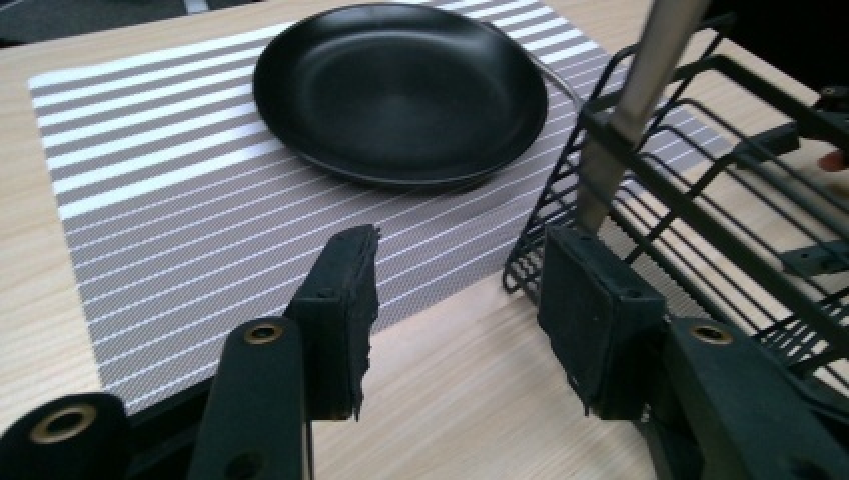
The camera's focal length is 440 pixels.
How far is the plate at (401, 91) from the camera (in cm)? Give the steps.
Actual size ≈ 20.4 cm
Edge pixels: (255, 80), (546, 109)
Size in the image = √((546 − 255)² + (109 − 80)²) = 292 px
Depth = focal length × actual size / size in the image = 440 × 20.4 / 292 = 30.7 cm
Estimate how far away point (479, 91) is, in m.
0.34
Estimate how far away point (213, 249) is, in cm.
25.1
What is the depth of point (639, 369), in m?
0.08
